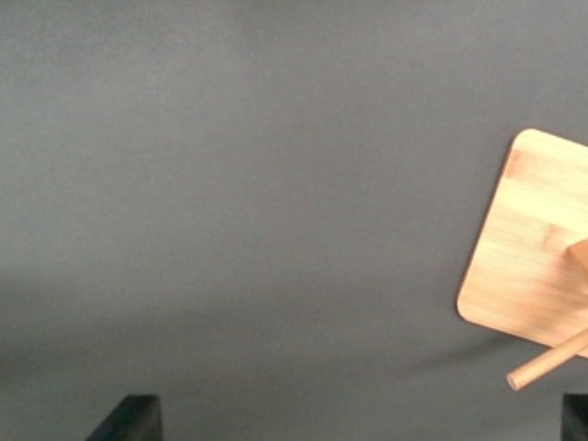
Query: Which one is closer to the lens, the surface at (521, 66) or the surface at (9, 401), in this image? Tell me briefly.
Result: Should be the surface at (521, 66).
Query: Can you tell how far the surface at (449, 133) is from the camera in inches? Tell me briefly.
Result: Around 20.5 in.
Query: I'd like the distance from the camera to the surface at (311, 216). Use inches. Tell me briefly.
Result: About 21.7 in.
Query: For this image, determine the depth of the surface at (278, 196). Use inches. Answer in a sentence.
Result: That's 21.8 in.
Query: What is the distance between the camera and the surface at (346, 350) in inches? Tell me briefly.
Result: 22.5 in, roughly.
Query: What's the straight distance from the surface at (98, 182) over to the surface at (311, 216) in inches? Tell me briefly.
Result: approx 6.9 in
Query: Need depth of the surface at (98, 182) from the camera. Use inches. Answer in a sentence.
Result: The camera is 22.7 in from the surface at (98, 182).
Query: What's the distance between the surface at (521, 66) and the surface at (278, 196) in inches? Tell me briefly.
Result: ~8.5 in
